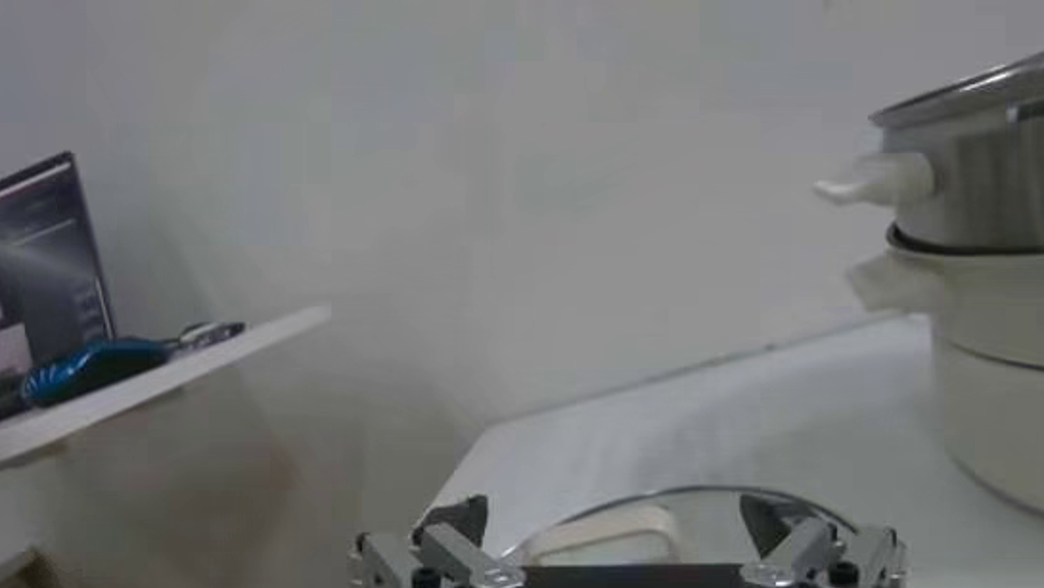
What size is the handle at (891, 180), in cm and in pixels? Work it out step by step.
True size: about 6.1 cm
Edges: (820, 180), (933, 180)
Apparent size = 933 - 820 = 113 px
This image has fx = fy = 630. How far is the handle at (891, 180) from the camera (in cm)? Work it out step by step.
Distance = focal length * true size / apparent size = 630 * 6.1 / 113 = 34.0 cm
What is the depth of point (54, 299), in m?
0.74
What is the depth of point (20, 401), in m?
0.63
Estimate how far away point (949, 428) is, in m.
0.38
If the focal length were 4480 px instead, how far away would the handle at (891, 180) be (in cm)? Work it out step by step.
Distance = focal length * true size / apparent size = 4480 * 6.1 / 113 = 241.8 cm
